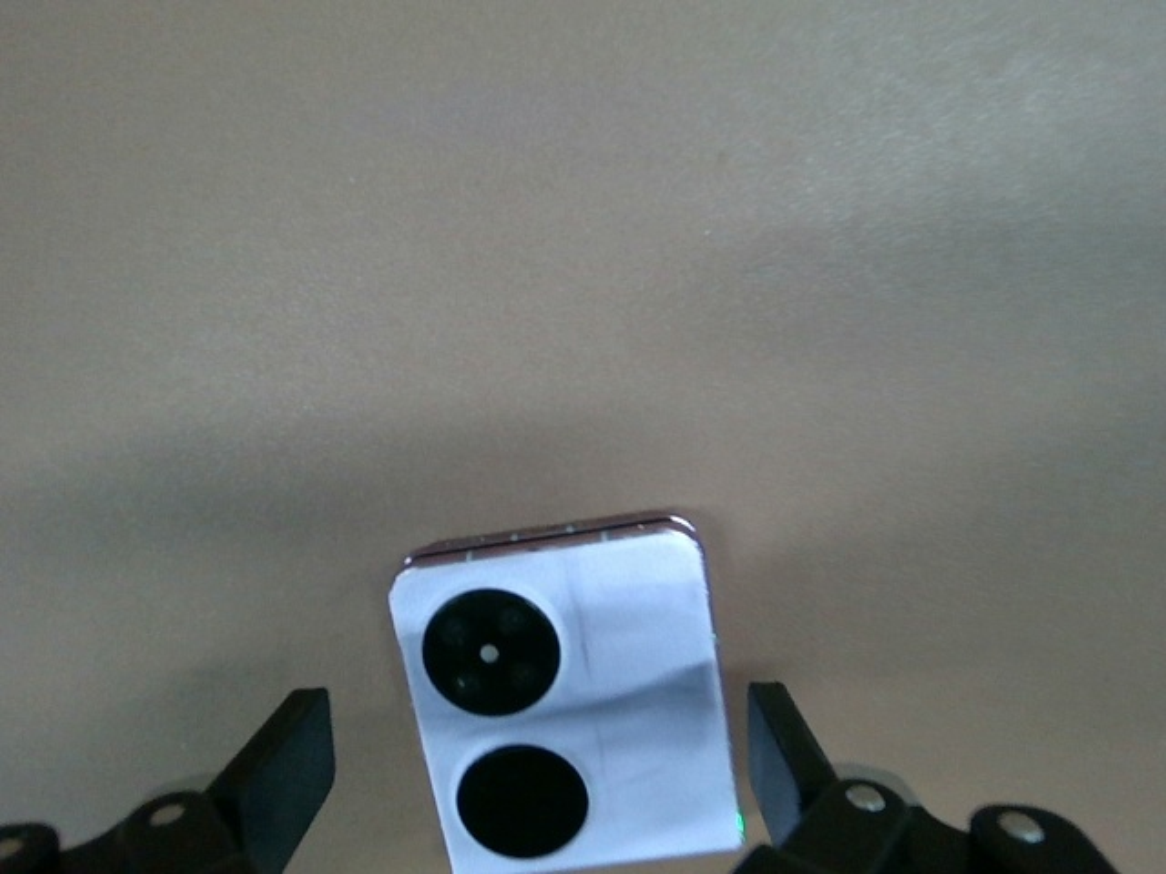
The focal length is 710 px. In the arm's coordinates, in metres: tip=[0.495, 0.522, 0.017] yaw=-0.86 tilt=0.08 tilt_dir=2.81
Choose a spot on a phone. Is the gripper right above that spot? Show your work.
Phone: pixel (558, 712)
Where the gripper would land: (540, 696)
Gap right in the image ~ 0.004 m
Gap up in the image ~ -0.003 m
Image right, in the arm's axes = (cos(yaw), sin(yaw)) = (cos(-0.86), sin(-0.86)) = (0.652, -0.758)
Image up, in the arm's axes = (-sin(yaw), cos(yaw)) = (0.758, 0.652)
Move = gap right * image right + gap up * image up = 0.004 * (0.652, -0.758) + (-0.003) * (0.758, 0.652) = (0.000, -0.005) m
New position = tip + move = (0.495, 0.522) + (0.000, -0.005) = (0.495, 0.517) m
Length of the move = sqrt(0.000**2 + (-0.005)**2) = 0.005 m
Lined up (within 0.02 m)? 0.005 < 0.02, so yes
